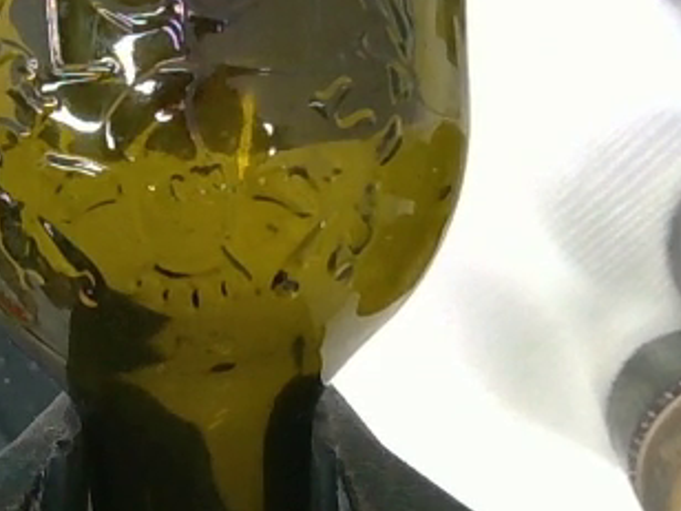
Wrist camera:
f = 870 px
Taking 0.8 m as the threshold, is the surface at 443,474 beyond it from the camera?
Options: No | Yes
No
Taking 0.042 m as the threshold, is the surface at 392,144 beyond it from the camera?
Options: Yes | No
Yes
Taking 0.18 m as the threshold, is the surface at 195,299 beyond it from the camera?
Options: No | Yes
No
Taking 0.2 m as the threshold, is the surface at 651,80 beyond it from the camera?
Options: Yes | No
Yes
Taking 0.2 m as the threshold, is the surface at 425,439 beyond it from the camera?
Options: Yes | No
Yes
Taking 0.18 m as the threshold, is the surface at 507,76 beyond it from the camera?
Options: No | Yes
Yes
